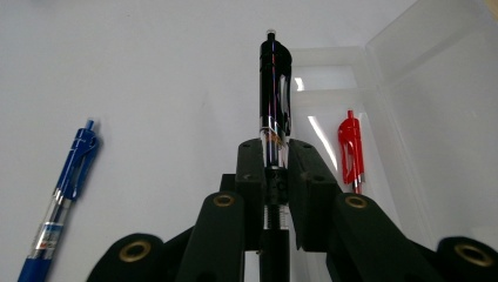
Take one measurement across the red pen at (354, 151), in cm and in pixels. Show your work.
Actual size ~ 1.5 cm
Edge pixels: (341, 153), (362, 151)
Apparent size = sqrt((362 - 341)**2 + (153 - 151)**2) = 21 px
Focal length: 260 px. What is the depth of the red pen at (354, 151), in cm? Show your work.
Distance = focal length * actual size / apparent size = 260 * 1.5 / 21 = 18.6 cm
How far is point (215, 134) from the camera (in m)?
0.196
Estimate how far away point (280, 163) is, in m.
0.095
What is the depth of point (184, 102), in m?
0.207
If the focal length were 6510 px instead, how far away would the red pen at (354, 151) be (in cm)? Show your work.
Distance = focal length * actual size / apparent size = 6510 * 1.5 / 21 = 465.0 cm
